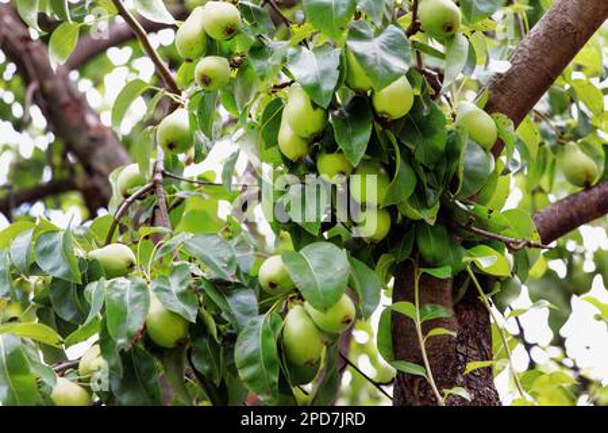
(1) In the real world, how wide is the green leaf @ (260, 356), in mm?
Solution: 48 mm
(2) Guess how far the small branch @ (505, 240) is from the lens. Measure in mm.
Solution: 1809 mm
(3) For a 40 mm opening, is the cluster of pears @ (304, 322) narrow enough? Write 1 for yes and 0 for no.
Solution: 0
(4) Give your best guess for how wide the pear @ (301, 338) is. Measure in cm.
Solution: 4.6 cm
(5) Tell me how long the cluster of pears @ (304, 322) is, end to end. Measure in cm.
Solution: 14.2 cm
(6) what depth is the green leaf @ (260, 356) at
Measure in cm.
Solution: 165.5 cm
